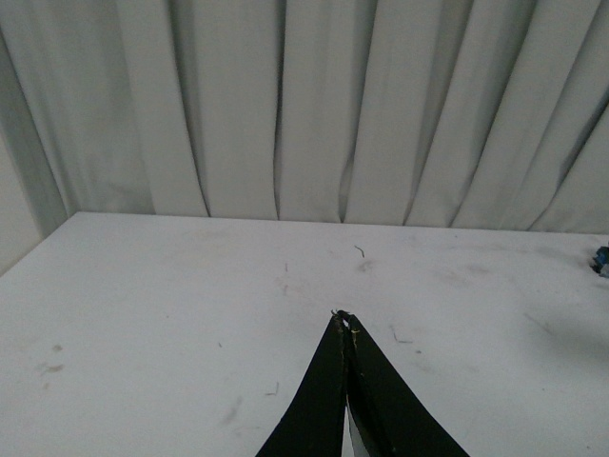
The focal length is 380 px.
- pixel [42, 309] camera depth (millimetres): 481
- depth reading for pixel [159, 200] (millimetres): 657
- pixel [349, 224] rearward offset from pixel [321, 352] (millimetres): 602
- pixel [123, 40] depth (from camera) (millimetres): 493
- 3D dist pixel [349, 224] to pixel [123, 40] (millimetres): 440
- measured distance pixel [321, 352] to pixel [159, 200] (millimetres): 635
